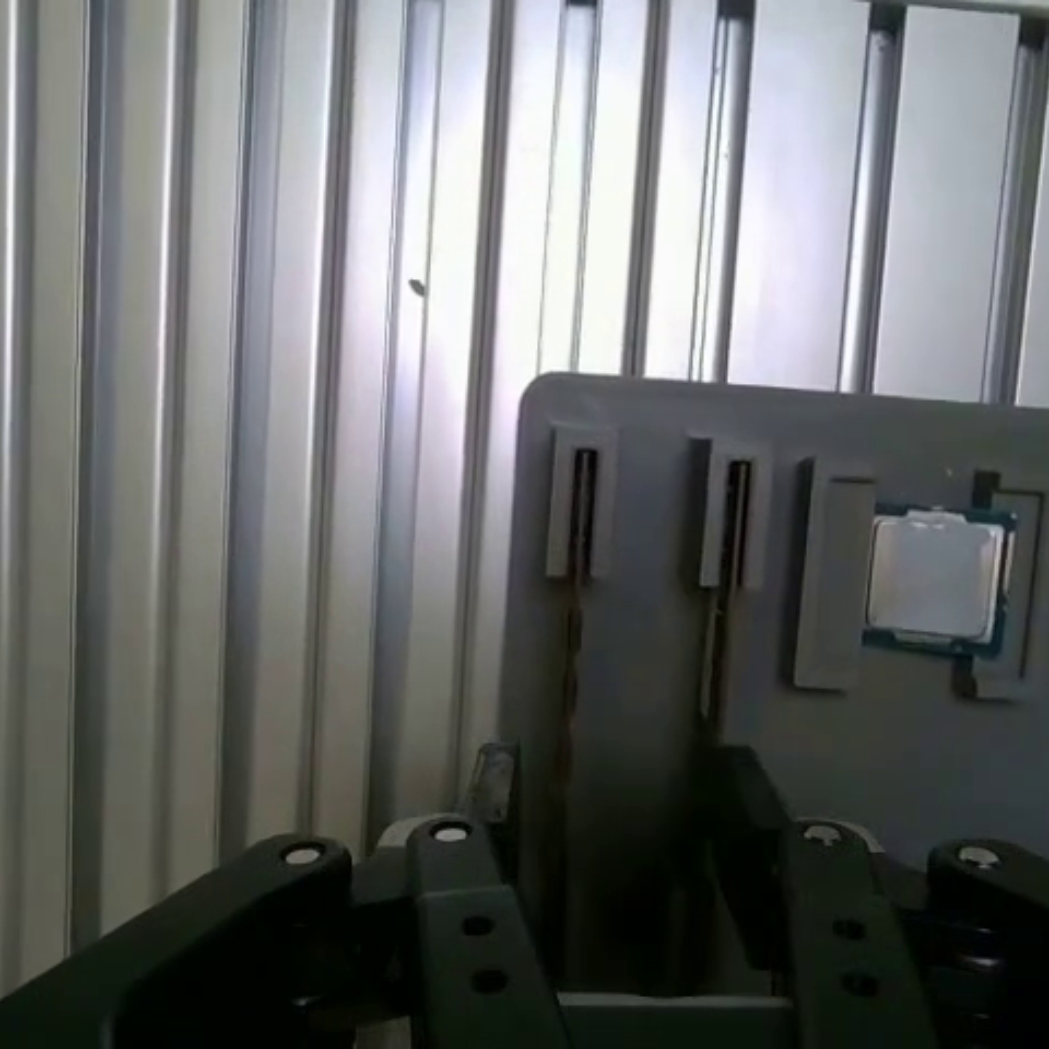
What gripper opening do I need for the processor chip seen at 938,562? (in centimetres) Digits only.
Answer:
3.3
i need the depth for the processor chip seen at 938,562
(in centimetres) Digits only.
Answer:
21.6
